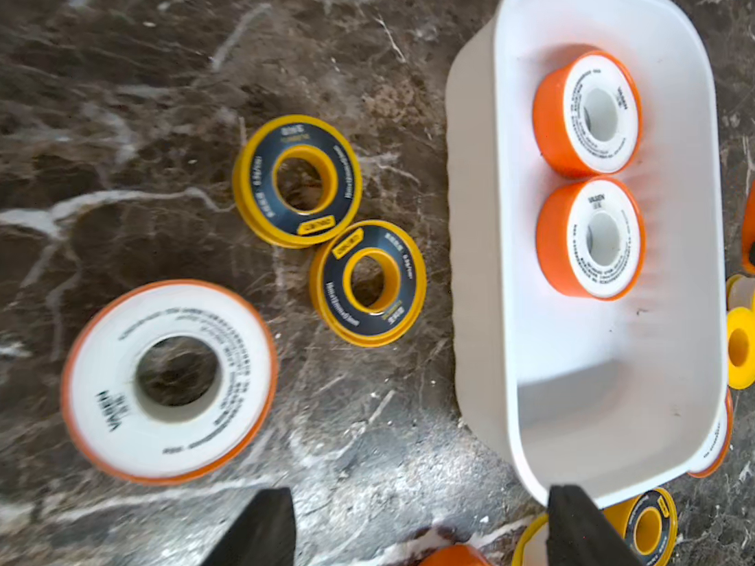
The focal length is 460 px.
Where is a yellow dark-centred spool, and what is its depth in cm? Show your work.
Pixel: (292, 137)
Endpoints: (251, 228), (343, 137)
Size in the image = sqrt((343 - 251)**2 + (228 - 137)**2) = 129 px
Actual size ~ 5.7 cm
Depth = focal length * actual size / size in the image = 460 * 5.7 / 129 = 20.3 cm
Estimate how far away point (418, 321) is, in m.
0.252
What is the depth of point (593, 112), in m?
0.295
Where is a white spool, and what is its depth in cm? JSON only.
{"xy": [155, 443], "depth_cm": 17.1}
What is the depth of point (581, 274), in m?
0.273
